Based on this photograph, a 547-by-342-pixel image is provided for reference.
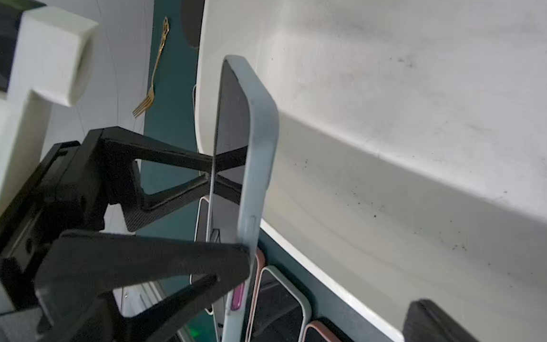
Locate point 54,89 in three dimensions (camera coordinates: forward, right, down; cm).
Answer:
(11.1, -8.2, -2.8)

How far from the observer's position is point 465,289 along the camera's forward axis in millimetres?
236

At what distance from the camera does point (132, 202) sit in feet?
0.670

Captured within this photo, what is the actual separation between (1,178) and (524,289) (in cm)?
28.2

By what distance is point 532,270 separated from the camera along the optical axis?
21.1cm

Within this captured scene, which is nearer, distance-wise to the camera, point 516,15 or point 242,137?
point 242,137

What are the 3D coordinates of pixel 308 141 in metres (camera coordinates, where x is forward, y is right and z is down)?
(0.326, 0.034, -0.029)

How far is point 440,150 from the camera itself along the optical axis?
24.0 cm

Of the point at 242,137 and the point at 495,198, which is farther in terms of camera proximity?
the point at 495,198

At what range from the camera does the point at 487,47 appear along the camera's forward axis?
0.214 metres

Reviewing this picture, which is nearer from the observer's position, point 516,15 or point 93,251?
point 93,251

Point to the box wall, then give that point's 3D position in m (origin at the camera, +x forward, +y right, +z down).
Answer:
[476,109], at (0.222, 0.133, -0.039)

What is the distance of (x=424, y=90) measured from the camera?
0.798 feet

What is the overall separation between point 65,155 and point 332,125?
219 millimetres

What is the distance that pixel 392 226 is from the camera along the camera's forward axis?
0.885ft

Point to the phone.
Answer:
[247, 158]

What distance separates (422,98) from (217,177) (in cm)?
16.2

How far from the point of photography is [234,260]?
0.137 m

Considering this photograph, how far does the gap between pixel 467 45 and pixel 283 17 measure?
0.185 metres
